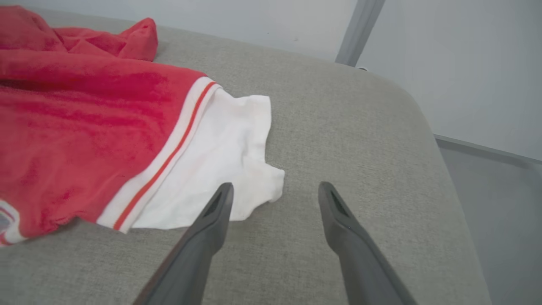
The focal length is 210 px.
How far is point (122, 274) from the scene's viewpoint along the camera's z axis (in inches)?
5.30

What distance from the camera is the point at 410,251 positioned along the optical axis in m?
0.174

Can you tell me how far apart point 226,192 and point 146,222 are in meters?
0.095

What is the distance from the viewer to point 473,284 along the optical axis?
0.167m

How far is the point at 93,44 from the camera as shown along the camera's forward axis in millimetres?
212

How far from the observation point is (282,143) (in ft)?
0.702

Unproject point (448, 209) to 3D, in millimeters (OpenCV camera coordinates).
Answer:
(180, 57, 207)

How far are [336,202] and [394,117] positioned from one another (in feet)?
0.841

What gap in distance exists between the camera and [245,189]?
6.35 inches

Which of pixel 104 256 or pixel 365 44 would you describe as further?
pixel 365 44

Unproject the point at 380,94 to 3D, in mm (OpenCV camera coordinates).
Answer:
(168, -91, 319)

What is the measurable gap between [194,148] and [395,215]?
0.191 metres

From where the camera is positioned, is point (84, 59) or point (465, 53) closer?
point (84, 59)

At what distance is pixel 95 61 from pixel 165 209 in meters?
0.141

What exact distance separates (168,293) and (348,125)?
243 mm

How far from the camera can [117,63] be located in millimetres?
175

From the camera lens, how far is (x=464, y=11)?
43.7 centimetres

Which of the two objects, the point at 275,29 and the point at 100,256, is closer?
the point at 100,256

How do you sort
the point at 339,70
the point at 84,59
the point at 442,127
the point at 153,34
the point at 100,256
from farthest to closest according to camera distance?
the point at 442,127
the point at 339,70
the point at 153,34
the point at 84,59
the point at 100,256

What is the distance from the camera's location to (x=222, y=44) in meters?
0.319

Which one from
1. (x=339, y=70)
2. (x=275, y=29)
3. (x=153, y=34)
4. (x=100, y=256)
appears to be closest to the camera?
(x=100, y=256)

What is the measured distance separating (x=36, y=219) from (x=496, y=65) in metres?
0.892

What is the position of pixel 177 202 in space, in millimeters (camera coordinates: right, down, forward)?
(-71, 37, 159)
